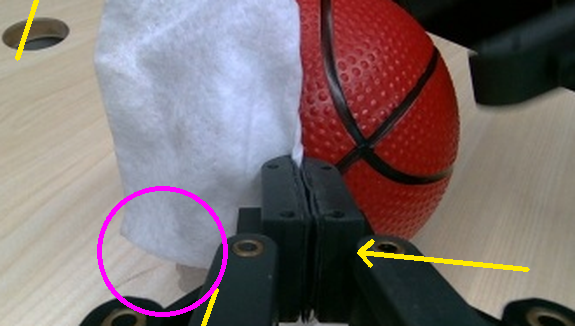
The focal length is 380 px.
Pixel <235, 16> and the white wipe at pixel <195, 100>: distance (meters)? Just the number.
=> 0.023
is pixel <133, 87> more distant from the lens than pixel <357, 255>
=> Yes.
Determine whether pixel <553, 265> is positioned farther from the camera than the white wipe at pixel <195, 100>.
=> Yes.
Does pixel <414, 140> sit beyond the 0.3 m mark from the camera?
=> No.
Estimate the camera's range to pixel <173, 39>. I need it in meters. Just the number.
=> 0.095
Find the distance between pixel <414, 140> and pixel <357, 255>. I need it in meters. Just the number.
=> 0.077
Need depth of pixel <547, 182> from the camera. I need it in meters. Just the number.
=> 0.260
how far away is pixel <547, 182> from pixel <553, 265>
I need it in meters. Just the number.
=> 0.067
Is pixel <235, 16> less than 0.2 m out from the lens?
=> Yes.
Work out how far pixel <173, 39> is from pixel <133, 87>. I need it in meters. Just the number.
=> 0.017
